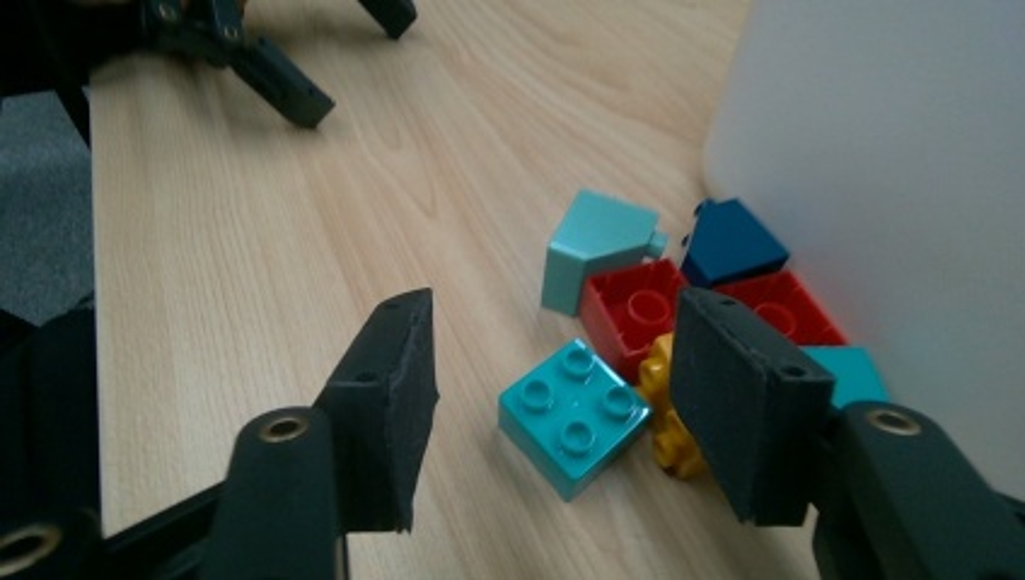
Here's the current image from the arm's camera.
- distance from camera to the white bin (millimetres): 137
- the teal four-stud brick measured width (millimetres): 32
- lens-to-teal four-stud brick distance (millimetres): 145
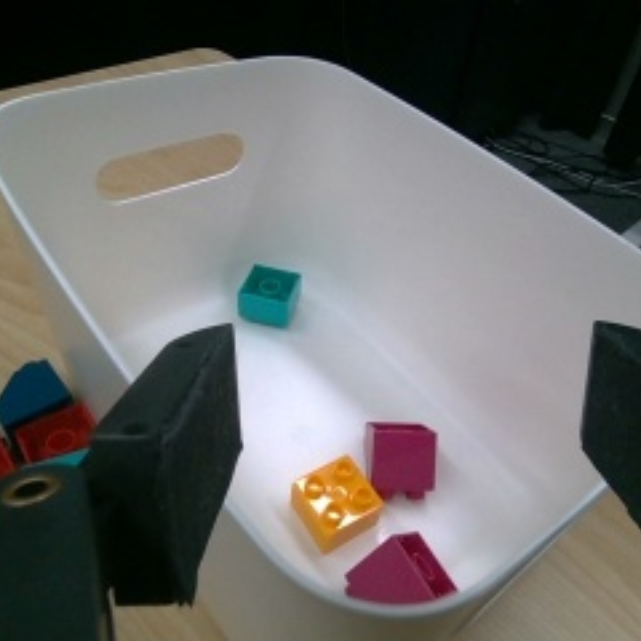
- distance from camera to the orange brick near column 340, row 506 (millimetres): 262
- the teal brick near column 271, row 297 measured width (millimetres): 34
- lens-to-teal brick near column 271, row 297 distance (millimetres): 351
